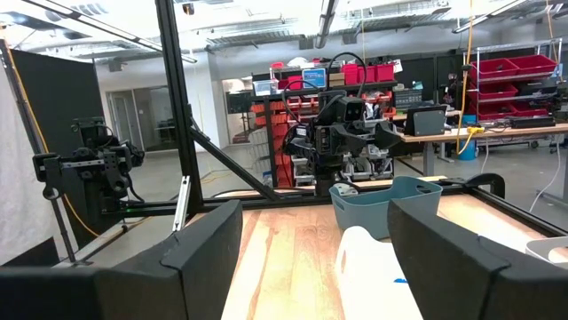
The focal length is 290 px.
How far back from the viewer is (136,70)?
5097mm

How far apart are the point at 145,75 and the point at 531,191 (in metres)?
5.730

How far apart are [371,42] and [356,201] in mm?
5010

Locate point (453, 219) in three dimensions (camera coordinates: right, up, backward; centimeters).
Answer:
(35.5, -12.0, -59.6)

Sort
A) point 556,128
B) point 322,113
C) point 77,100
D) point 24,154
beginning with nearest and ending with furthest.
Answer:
point 322,113
point 556,128
point 24,154
point 77,100

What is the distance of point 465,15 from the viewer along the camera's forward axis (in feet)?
14.984

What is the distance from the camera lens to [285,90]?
2.423 meters

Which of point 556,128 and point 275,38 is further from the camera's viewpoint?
point 275,38

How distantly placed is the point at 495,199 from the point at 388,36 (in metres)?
5.033

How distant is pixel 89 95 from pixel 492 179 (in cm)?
348.2

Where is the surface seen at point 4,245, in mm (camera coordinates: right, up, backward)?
(-1957, -583, -1981)

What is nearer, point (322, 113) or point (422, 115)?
point (322, 113)

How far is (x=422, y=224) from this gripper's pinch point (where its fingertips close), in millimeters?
39

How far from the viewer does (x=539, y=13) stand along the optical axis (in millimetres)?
4614

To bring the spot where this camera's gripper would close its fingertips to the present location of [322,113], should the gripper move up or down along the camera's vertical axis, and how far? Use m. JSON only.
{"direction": "up", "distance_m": 0.132}

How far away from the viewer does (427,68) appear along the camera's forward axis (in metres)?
4.290

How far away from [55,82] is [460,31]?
18.751ft

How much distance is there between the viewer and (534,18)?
464.6cm

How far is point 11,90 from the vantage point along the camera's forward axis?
2.192m

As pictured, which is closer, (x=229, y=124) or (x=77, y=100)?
(x=77, y=100)

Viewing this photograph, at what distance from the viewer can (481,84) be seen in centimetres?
411.0

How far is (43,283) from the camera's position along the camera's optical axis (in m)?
0.035

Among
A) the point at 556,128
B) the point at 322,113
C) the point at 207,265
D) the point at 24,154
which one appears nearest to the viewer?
the point at 207,265

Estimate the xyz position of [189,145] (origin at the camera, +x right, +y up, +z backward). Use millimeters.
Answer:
(-254, 44, -759)

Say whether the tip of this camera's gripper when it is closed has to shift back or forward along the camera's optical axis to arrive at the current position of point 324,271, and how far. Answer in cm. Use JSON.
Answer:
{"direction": "forward", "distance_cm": 35.5}

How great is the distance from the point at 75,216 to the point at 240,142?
301.3 cm

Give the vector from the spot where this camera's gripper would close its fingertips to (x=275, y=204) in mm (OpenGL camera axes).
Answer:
(-36, -94, -665)
